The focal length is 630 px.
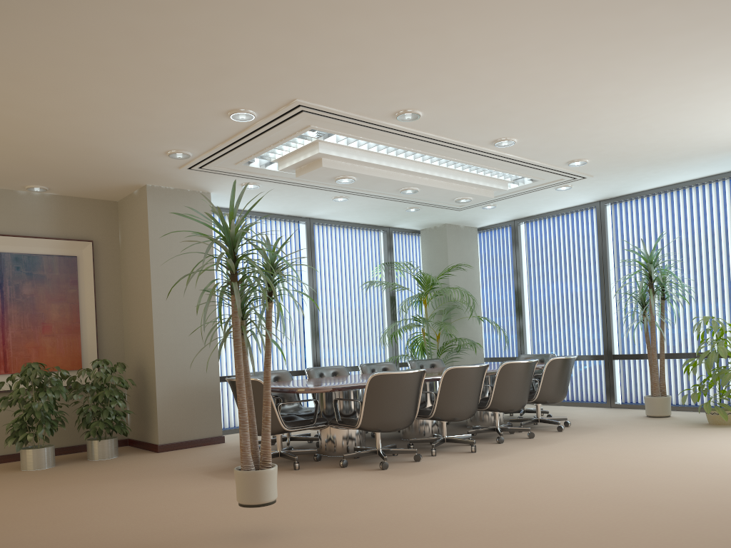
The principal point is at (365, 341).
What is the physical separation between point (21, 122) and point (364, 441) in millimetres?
4167

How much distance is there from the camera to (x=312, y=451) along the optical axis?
603cm

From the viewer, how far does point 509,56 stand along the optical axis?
4.36 m

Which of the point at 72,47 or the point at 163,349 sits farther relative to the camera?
the point at 163,349

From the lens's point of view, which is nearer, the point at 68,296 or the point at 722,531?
the point at 722,531

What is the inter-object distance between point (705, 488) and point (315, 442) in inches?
165

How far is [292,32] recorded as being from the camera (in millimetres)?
3889

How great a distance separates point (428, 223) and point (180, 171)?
4704 millimetres

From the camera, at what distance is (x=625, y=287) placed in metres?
9.13

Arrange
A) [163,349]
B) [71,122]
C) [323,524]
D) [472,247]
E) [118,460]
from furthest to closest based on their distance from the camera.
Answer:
1. [472,247]
2. [163,349]
3. [118,460]
4. [71,122]
5. [323,524]

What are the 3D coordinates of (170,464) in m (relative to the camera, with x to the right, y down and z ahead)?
(-1.94, 1.23, 6.27)

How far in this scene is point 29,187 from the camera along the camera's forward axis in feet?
22.8

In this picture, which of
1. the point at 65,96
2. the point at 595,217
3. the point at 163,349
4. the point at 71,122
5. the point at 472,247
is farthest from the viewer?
the point at 472,247

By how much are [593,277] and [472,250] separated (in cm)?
217

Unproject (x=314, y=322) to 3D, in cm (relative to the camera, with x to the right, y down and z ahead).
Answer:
(-76, -28, 938)

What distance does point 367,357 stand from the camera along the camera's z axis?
10184mm

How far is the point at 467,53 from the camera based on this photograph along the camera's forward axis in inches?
169

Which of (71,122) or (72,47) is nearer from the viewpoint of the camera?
(72,47)

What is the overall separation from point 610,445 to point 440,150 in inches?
133

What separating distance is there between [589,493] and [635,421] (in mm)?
3827

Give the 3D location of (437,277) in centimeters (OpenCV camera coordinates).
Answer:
(113, -98, 978)

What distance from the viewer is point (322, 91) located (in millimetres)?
4806

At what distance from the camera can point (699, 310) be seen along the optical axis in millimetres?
8327
